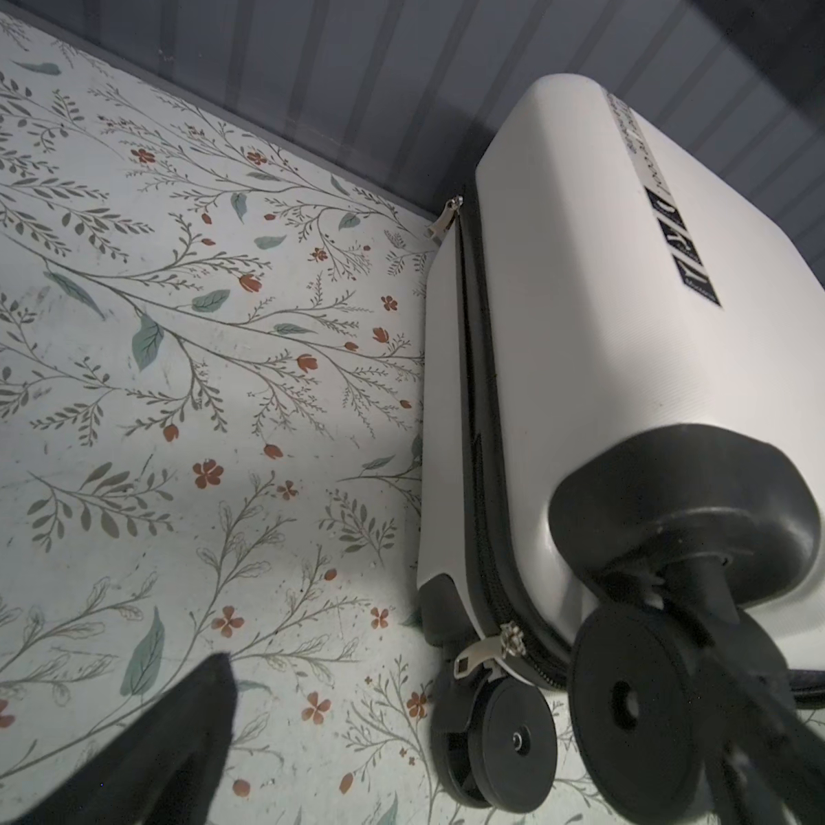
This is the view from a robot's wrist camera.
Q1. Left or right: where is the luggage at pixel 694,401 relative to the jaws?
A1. Horizontally, the luggage at pixel 694,401 is offset from the gripper to the right.

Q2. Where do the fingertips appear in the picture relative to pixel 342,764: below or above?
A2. In the picture, the fingertips are above pixel 342,764.

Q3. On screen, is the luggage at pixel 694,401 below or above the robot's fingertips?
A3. In the picture, the luggage at pixel 694,401 is above the robot's fingertips.

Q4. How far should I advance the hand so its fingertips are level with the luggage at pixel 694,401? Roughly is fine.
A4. Along the tool axis, the luggage at pixel 694,401 sits beyond the tool tip by 9 cm.

